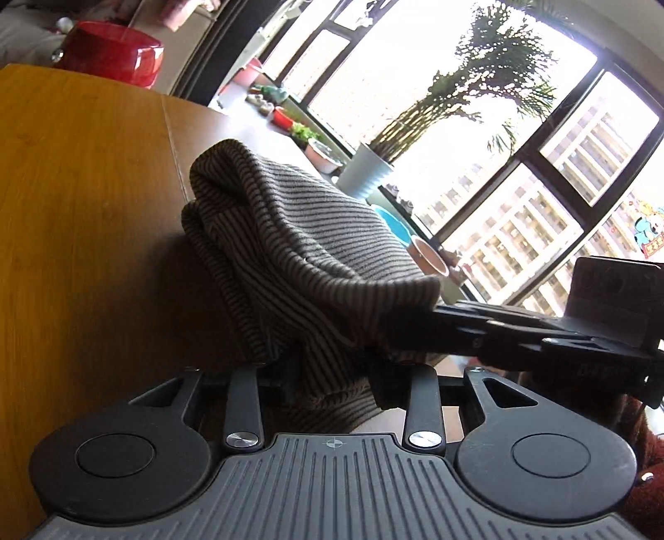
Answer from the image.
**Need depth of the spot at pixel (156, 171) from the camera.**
About 23.0 cm

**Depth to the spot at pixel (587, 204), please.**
About 141.1 cm

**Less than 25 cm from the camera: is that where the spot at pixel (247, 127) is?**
No

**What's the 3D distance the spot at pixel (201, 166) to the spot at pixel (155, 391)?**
About 13.4 cm

